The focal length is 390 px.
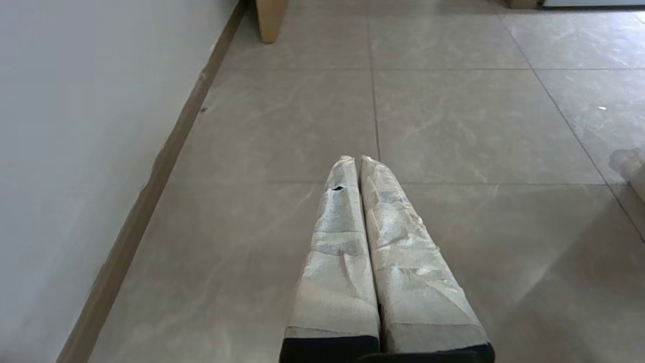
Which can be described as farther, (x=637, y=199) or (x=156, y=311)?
(x=637, y=199)

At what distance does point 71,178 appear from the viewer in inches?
28.17

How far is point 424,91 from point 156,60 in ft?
2.861

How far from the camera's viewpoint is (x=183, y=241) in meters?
0.942

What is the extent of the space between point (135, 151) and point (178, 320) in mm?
417

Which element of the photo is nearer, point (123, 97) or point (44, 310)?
point (44, 310)

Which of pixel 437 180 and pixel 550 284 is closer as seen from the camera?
pixel 550 284

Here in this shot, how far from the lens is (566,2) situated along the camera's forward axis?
1800 mm

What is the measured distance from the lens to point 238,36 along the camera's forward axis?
1.736 m

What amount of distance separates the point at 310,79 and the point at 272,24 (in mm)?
366

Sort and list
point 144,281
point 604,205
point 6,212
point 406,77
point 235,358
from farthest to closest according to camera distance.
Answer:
point 406,77 → point 604,205 → point 144,281 → point 235,358 → point 6,212

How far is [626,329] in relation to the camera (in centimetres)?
75.7

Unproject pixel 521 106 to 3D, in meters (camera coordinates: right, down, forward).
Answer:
(0.665, -0.252, 1.300)

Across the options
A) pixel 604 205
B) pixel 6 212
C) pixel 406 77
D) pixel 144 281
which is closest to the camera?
pixel 6 212

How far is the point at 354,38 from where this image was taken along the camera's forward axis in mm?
1686

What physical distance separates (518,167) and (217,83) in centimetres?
106.8

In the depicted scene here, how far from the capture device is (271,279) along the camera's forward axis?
2.831ft

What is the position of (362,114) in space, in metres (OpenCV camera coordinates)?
(0.132, -0.221, 1.292)

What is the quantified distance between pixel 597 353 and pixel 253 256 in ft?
2.379

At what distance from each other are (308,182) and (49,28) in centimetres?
65.0

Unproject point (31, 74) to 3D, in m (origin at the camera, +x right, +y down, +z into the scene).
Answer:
(-0.465, -0.170, 0.620)

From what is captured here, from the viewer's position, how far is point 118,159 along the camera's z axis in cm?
87.0

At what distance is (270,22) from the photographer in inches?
63.47
